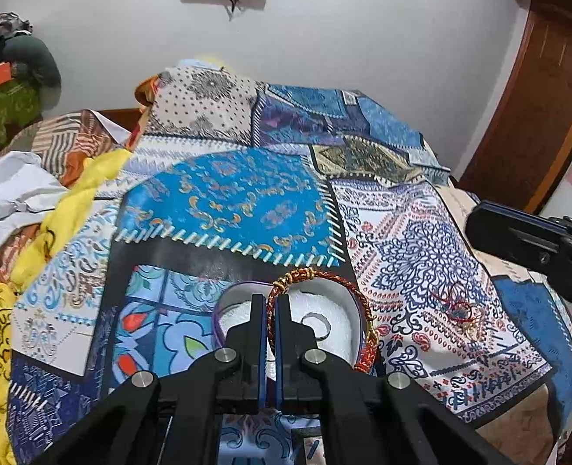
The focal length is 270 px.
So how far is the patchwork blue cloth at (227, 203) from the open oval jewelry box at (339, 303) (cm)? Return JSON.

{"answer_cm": 14.9}

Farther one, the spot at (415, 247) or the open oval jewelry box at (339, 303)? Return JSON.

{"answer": "spot at (415, 247)"}

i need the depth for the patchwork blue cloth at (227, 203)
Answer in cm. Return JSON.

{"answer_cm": 26.6}

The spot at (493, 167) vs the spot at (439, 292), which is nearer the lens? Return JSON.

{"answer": "spot at (439, 292)"}

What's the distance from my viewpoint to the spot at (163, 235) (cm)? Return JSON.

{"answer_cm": 20.9}

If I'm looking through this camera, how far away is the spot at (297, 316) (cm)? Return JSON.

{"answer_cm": 17.3}

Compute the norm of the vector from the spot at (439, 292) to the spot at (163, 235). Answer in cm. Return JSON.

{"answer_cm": 23.9}

